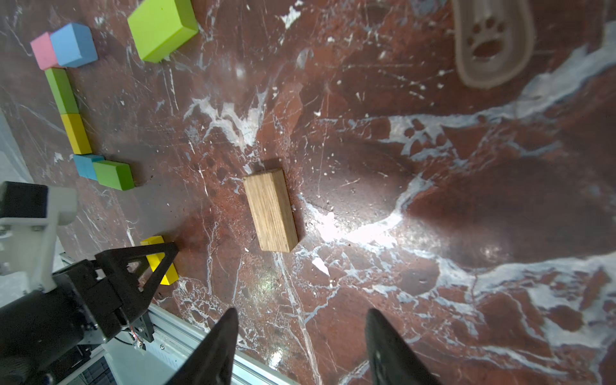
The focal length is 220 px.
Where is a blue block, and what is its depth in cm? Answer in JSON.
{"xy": [72, 45], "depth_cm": 22.6}
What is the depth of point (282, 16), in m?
0.13
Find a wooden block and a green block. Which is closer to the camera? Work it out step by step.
Wooden block: at (270, 210), depth ≈ 16.5 cm
Green block: at (61, 90), depth ≈ 27.8 cm
Depths: 16.5 < 27.8
Closer to the camera: wooden block
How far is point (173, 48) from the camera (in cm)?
17.6
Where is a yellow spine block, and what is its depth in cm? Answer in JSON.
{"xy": [76, 133], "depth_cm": 29.4}
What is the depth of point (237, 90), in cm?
16.4
